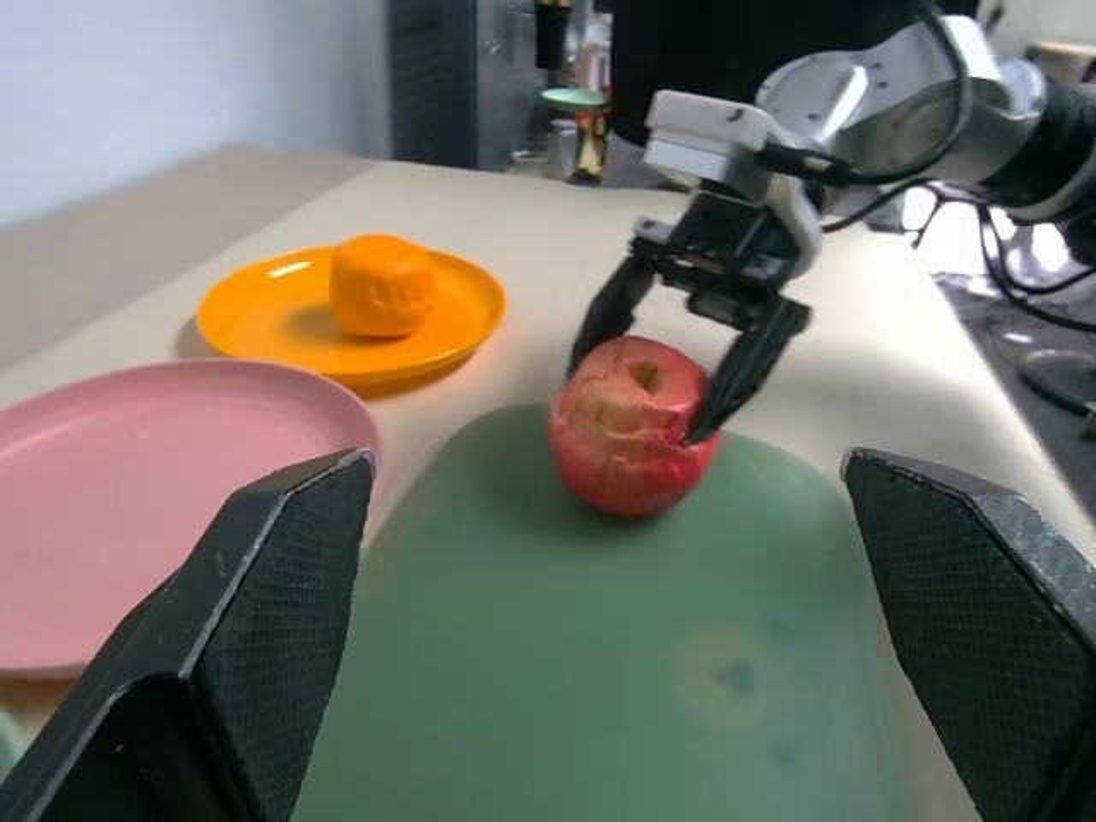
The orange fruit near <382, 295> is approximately 0.06m in width.
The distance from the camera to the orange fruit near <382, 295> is 0.40m.
